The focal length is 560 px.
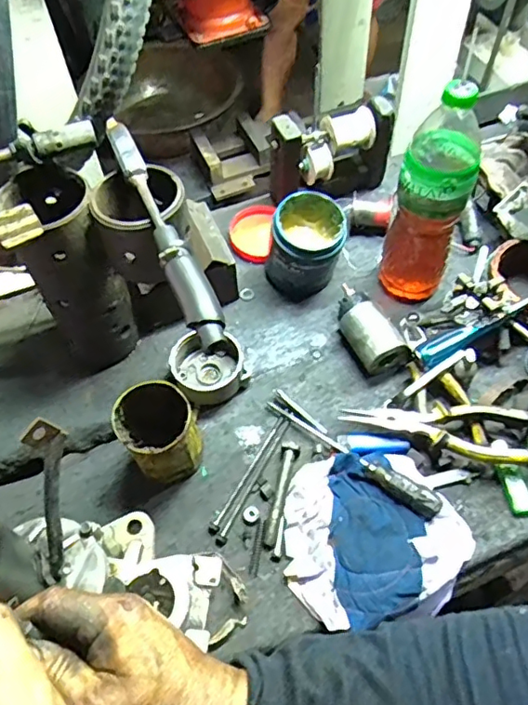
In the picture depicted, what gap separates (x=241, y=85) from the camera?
1.66 metres

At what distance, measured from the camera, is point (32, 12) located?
0.63 metres

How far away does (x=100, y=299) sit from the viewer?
59.4 centimetres

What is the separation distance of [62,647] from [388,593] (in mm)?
327

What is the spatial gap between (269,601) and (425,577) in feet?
0.51

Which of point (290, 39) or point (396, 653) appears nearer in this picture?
point (396, 653)

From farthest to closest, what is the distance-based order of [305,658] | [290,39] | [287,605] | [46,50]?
[290,39], [46,50], [287,605], [305,658]

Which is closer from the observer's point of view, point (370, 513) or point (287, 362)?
point (370, 513)

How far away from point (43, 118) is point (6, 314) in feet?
0.82

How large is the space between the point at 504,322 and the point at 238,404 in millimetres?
321

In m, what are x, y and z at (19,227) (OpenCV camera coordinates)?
(-0.139, -0.071, 0.321)

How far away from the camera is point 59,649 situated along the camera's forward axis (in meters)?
0.32

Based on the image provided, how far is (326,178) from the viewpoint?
733mm

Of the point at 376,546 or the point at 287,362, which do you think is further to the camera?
the point at 287,362

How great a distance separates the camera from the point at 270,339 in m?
0.70

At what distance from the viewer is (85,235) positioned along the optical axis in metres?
0.53

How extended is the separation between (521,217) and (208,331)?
464 mm

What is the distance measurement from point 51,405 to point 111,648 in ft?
1.30

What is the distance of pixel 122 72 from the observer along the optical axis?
1.765 feet

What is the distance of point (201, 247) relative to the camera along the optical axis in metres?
0.65

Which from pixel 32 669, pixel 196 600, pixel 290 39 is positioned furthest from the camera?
pixel 290 39

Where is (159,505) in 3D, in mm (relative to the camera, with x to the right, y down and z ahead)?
(-112, 163, 603)

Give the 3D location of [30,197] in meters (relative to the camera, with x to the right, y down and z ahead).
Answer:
(-0.232, -0.153, 0.559)
